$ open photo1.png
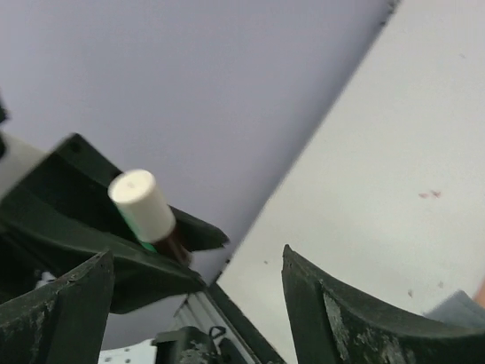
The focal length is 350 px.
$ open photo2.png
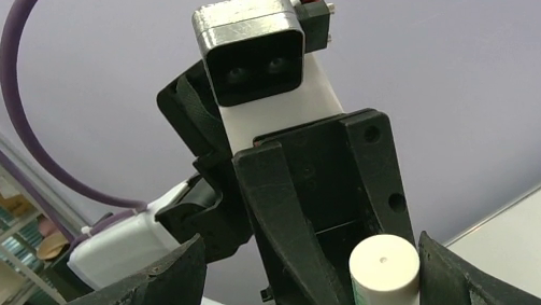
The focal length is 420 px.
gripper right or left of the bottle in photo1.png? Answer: Right.
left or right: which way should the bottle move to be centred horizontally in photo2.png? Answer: Left.
